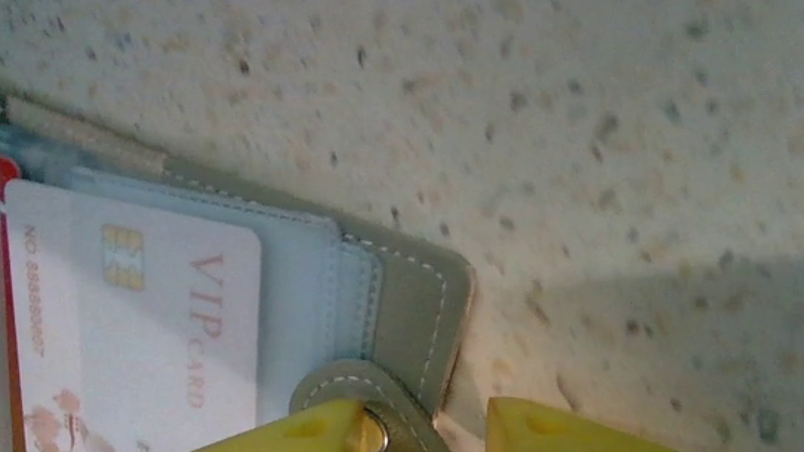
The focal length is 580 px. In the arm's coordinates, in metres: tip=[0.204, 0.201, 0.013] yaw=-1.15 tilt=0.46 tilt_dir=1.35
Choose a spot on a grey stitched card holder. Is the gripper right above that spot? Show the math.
Grey stitched card holder: at (425, 294)
Spot straight below the gripper: (425, 427)
Offset right in the image ≈ 0.000 m
Offset up in the image ≈ 0.021 m
Image right, in the arm's axes = (cos(yaw), sin(yaw)) = (cos(-1.15), sin(-1.15)) = (0.408, -0.913)
Image up, in the arm's axes = (-sin(yaw), cos(yaw)) = (0.913, 0.408)
Move = offset right * image right + offset up * image up = 0.000 * (0.408, -0.913) + 0.021 * (0.913, 0.408) = (0.019, 0.009) m
Target = tip + move = (0.204, 0.201) + (0.019, 0.009) = (0.223, 0.210) m
Length of the move = sqrt(0.019^2 + 0.009^2) = 0.021 m
Lined up (within 0.02 m)? 0.021 >= 0.02, so no
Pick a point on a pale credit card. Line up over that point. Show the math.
Pale credit card: at (136, 298)
Spot straight below the gripper: (425, 427)
Offset right in the image ≈ -0.055 m
Offset up in the image ≈ 0.016 m
Image right, in the arm's axes = (cos(yaw), sin(yaw)) = (cos(-1.15), sin(-1.15)) = (0.408, -0.913)
Image up, in the arm's axes = (-sin(yaw), cos(yaw)) = (0.913, 0.408)
Move = offset right * image right + offset up * image up = -0.055 * (0.408, -0.913) + 0.016 * (0.913, 0.408) = (-0.008, 0.057) m
Target = tip + move = (0.204, 0.201) + (-0.008, 0.057) = (0.196, 0.258) m
Length of the move = sqrt((-0.008)^2 + 0.057^2) = 0.058 m
Lined up to begin with (within 0.02 m)? 0.058 >= 0.02, so no
